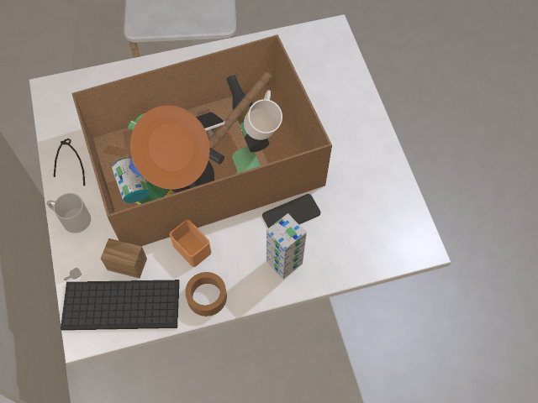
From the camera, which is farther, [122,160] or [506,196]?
[506,196]

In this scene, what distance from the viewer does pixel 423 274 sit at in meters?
2.57

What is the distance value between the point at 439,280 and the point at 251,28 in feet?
4.89

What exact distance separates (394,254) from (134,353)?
1127 millimetres

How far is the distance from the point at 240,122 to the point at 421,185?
1.18m

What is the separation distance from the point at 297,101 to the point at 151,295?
0.68 meters

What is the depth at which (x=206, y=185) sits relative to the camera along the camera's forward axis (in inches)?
64.88

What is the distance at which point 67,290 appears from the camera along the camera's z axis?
173.4cm

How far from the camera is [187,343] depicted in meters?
2.44

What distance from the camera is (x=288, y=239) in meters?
1.59

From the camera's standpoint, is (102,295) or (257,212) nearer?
(102,295)

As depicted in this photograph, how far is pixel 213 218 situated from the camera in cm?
182.3

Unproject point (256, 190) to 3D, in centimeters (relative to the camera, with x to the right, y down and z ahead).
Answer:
(-3.3, -3.1, 176.9)

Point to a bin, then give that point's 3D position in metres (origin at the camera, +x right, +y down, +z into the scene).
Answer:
(190,243), at (-0.218, 0.115, 1.811)

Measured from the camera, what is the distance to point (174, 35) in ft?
8.30

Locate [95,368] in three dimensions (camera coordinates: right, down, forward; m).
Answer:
(-0.636, 0.614, 2.394)

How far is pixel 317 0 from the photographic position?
323.0cm

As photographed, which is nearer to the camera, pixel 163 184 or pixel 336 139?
pixel 163 184
